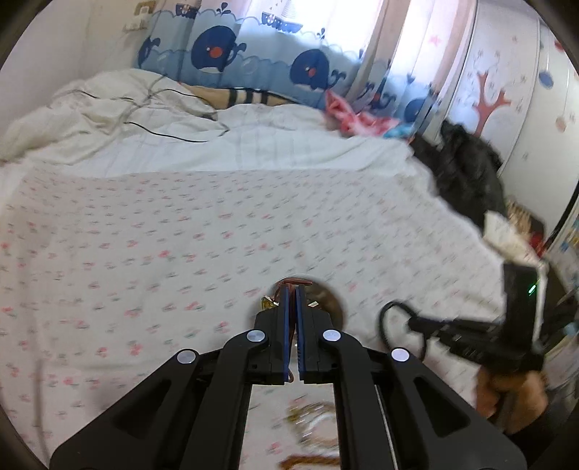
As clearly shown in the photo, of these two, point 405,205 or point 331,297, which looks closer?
point 331,297

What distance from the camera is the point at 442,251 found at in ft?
1.514

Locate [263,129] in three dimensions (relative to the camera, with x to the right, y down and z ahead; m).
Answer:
(-0.075, -0.329, 0.635)

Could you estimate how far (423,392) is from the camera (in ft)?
0.161

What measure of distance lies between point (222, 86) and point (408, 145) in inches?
37.18

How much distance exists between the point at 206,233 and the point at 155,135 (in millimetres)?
431

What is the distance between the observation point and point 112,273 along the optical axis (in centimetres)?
21.9

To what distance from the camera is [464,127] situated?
0.736 m

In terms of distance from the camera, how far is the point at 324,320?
0.092 m

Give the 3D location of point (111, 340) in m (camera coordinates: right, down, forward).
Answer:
(-0.197, 0.117, 0.170)

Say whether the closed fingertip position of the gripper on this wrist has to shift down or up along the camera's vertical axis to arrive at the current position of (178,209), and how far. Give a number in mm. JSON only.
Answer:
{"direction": "up", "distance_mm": 80}

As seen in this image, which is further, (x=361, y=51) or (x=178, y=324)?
(x=361, y=51)

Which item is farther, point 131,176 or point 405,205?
point 405,205

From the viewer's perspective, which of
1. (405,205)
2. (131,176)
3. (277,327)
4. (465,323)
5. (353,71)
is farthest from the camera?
(353,71)

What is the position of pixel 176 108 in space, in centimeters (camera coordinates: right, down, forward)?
(-41.1, -47.2, 65.1)

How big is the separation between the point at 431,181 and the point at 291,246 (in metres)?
0.780

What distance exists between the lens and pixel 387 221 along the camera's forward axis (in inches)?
19.41

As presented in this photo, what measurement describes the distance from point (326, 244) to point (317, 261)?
50 mm

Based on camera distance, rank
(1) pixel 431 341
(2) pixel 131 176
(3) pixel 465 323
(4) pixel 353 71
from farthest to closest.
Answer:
(4) pixel 353 71 → (2) pixel 131 176 → (1) pixel 431 341 → (3) pixel 465 323

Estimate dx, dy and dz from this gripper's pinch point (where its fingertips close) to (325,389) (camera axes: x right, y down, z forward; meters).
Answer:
(0.043, 0.141, 0.079)

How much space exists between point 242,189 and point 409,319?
0.374 meters

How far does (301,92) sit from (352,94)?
25.8 centimetres

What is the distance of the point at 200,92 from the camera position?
2.334ft

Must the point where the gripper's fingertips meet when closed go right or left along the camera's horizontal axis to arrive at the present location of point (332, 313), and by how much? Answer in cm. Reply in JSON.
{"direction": "right", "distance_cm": 5.7}

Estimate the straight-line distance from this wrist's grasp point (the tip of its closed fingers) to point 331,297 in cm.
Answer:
15.5

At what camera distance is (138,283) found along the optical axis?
0.750 ft

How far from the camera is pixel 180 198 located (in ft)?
1.231
